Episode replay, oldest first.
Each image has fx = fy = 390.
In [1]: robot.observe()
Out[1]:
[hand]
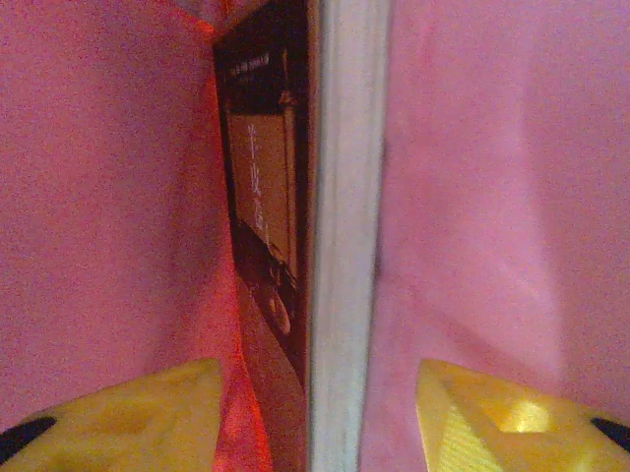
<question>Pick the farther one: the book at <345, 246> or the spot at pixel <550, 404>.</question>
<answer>the book at <345, 246></answer>
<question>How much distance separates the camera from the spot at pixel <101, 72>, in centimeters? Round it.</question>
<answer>16 centimetres</answer>
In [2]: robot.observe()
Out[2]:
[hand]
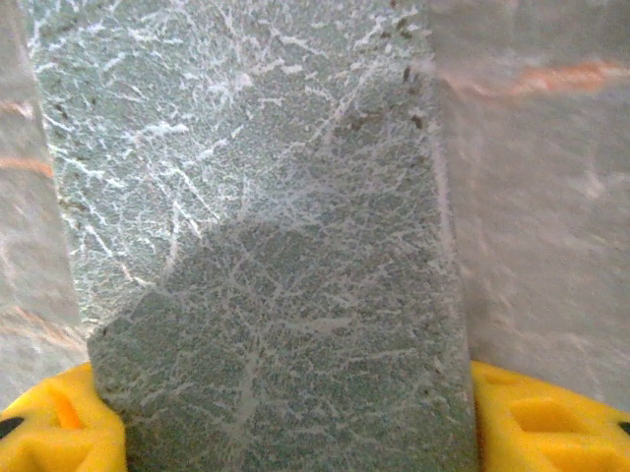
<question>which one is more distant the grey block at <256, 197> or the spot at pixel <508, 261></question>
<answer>the spot at pixel <508, 261></answer>
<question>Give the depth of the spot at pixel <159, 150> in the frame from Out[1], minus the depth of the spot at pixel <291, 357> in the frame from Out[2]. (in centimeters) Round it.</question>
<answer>12 centimetres</answer>
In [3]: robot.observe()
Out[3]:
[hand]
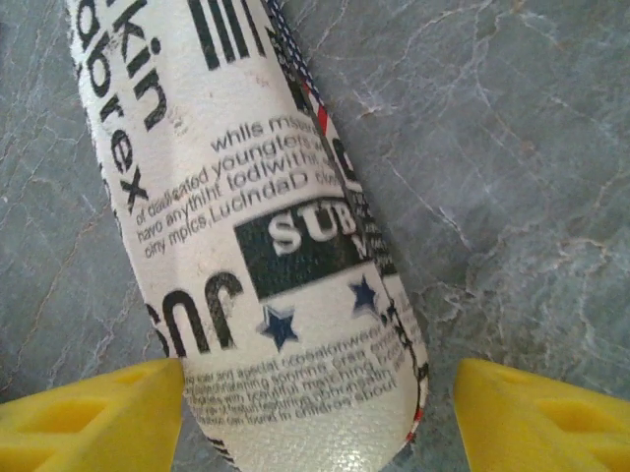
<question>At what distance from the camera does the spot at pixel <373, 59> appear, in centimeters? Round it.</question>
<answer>11 centimetres</answer>
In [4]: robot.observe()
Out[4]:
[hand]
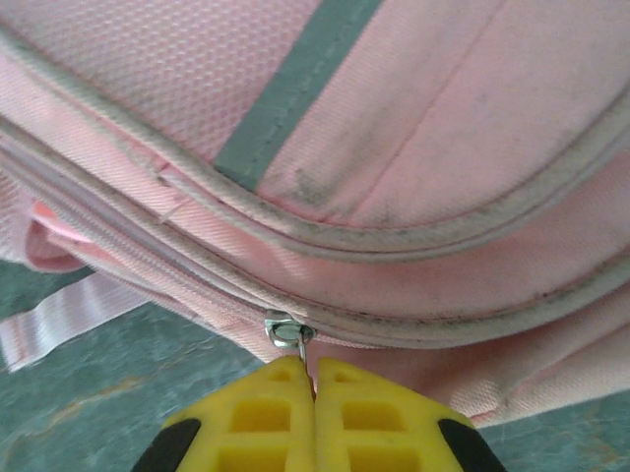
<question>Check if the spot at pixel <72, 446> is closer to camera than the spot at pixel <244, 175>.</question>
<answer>no</answer>
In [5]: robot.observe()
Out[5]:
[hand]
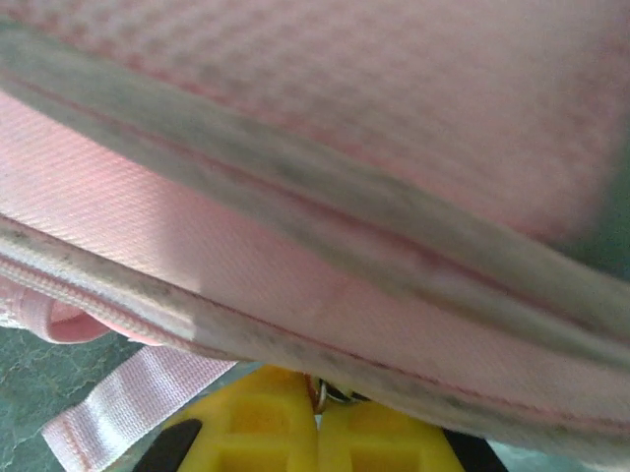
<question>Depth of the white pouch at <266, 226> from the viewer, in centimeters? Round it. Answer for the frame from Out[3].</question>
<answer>8 centimetres</answer>
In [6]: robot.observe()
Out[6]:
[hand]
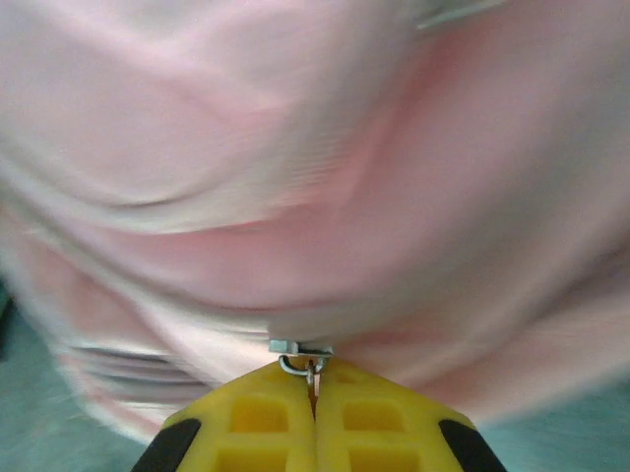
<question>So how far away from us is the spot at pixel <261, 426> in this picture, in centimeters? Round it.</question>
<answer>7 centimetres</answer>
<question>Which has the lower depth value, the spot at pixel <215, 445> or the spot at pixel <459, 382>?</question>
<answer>the spot at pixel <215, 445></answer>
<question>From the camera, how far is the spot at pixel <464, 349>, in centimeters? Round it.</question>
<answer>11 centimetres</answer>
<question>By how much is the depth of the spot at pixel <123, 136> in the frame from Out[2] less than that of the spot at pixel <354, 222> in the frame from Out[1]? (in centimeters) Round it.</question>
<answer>4 centimetres</answer>
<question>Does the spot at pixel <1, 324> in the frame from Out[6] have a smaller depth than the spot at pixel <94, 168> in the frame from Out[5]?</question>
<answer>no</answer>
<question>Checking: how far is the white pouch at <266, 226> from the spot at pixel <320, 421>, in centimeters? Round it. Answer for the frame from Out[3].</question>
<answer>4 centimetres</answer>
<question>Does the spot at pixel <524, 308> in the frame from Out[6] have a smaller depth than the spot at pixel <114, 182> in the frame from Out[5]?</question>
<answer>no</answer>
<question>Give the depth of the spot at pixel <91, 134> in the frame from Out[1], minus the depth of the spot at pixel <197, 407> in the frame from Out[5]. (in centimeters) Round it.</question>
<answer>9 centimetres</answer>
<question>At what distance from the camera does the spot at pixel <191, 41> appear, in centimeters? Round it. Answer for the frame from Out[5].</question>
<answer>5 centimetres</answer>
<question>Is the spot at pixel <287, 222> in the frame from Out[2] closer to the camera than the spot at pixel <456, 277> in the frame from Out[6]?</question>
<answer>yes</answer>
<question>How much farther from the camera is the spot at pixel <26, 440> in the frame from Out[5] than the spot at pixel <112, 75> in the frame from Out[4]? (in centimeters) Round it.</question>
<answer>7 centimetres</answer>
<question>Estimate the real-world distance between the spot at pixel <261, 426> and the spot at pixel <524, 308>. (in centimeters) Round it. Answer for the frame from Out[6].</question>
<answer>8 centimetres</answer>
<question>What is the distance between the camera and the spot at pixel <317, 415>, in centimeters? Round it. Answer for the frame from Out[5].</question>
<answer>7 centimetres</answer>
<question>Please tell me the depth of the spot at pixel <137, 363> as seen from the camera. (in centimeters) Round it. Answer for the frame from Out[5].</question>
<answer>14 centimetres</answer>
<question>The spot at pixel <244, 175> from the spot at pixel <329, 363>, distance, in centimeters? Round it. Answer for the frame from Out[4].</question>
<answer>5 centimetres</answer>
